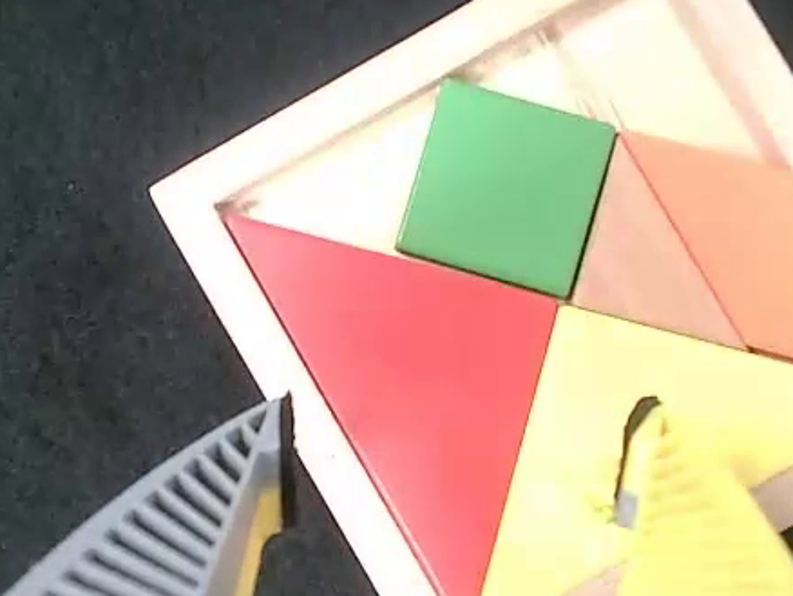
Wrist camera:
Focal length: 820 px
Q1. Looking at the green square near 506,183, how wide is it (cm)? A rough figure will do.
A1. Around 4 centimeters across.

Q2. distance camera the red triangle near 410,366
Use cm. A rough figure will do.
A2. About 16 centimeters from the camera.

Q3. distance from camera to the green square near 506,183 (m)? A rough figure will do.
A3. Roughly 0.16 meters.

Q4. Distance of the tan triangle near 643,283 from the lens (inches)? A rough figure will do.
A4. About 6 inches.

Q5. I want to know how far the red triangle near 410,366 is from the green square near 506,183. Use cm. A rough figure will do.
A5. Around 4 centimeters, point to point.

